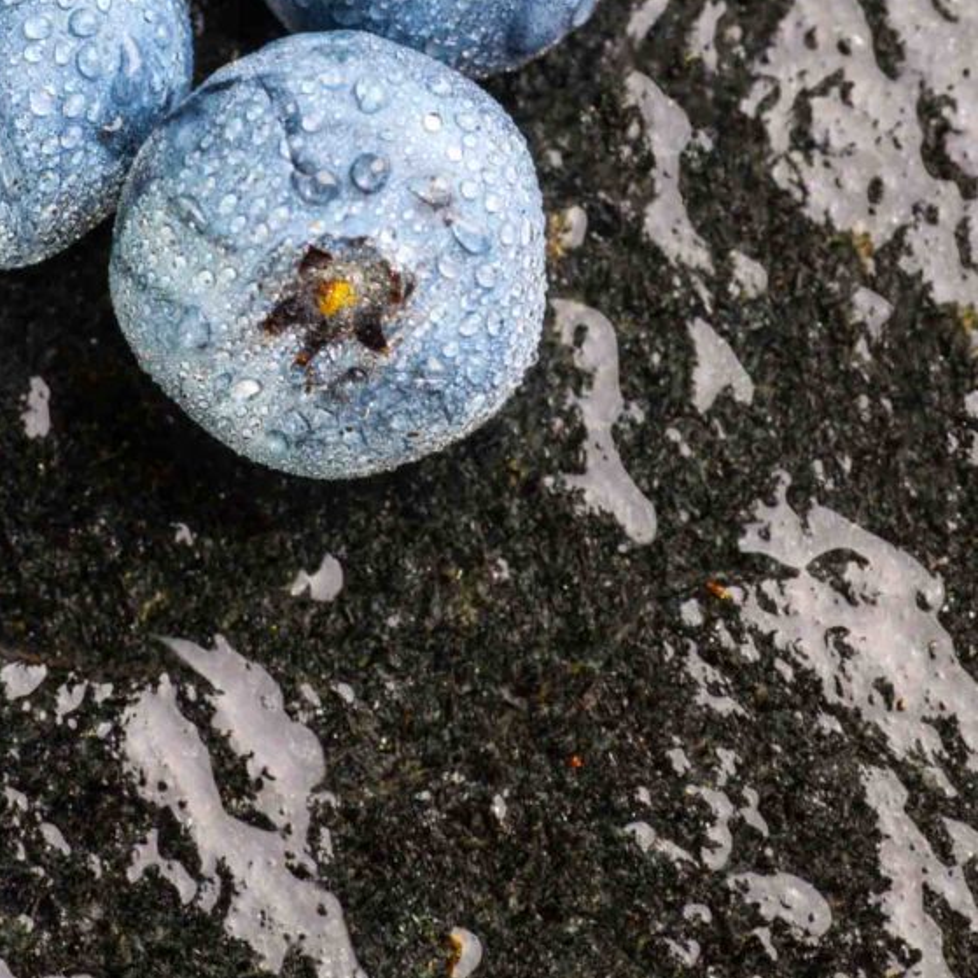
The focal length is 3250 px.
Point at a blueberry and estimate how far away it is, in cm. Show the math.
Position in the image: (333, 258)
Edge pixels: (312, 476), (359, 35)
Apparent size = √((359 - 312)² + (476 - 35)²) = 443 px
Actual size ≈ 1.5 cm
Distance from the camera = focal length × actual size / apparent size = 3250 × 1.5 / 443 = 11.0 cm
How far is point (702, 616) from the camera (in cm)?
12.4
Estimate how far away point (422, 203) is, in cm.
11.2
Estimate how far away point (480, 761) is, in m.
0.122
